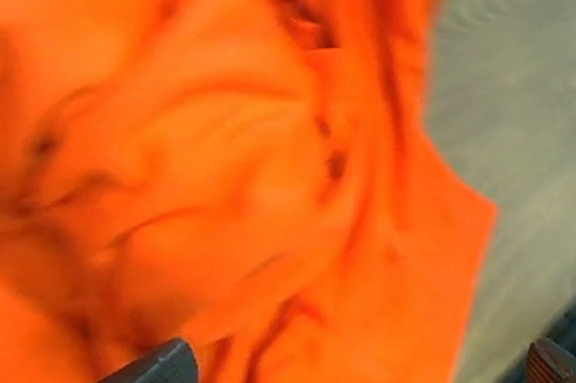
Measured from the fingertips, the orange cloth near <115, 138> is 0.092 m away.
